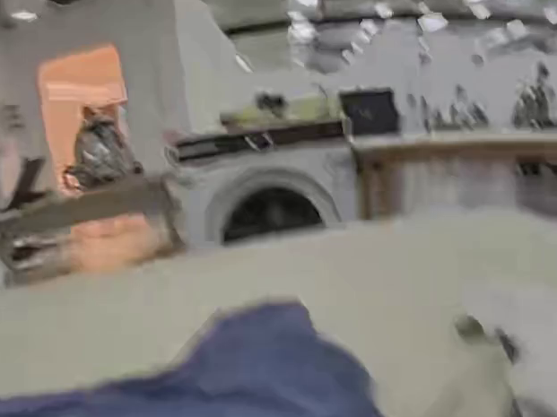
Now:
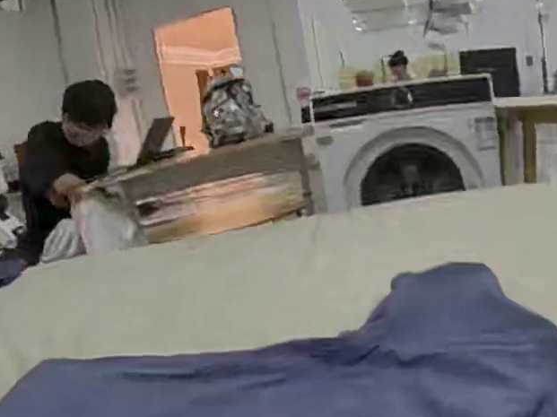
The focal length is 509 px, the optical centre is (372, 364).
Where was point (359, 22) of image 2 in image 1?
[244, 61]
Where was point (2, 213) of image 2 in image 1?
out of view
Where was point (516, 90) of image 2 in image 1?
[393, 129]
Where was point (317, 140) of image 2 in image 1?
[180, 182]
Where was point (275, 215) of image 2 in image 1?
[147, 256]
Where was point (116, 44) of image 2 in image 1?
[2, 78]
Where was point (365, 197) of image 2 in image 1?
[227, 238]
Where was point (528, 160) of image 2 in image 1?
[390, 199]
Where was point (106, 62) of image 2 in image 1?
out of view
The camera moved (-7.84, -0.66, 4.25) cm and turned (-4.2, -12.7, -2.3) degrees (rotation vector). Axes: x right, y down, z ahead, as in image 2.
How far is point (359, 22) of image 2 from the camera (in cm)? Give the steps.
Match in image 1: (244, 61)
Lens distortion: too large to triangulate
Depth ≈ 704.0 cm
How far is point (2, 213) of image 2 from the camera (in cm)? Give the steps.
Match in image 1: out of view, so can't triangulate
Depth ≈ 327.4 cm
